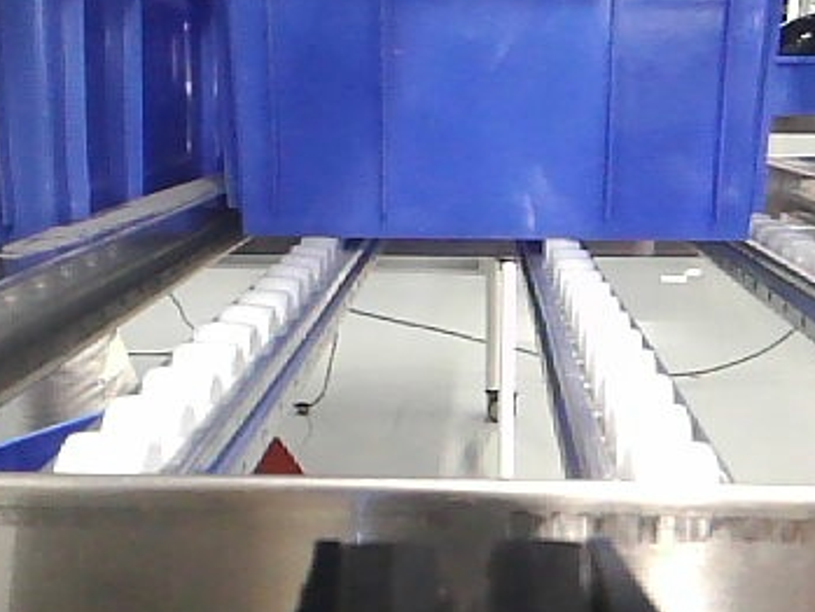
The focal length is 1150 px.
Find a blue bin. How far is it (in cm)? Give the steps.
Position in the image: (430, 87)
Edge pixels: (232, 89), (762, 89)
Apparent size = 762 - 232 = 530 px
Real size: about 31.4 cm
Depth = focal length * real size / apparent size = 1150 * 31.4 / 530 = 68.1 cm
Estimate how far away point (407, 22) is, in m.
0.674
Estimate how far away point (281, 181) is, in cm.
70.0
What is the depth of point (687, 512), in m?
0.223
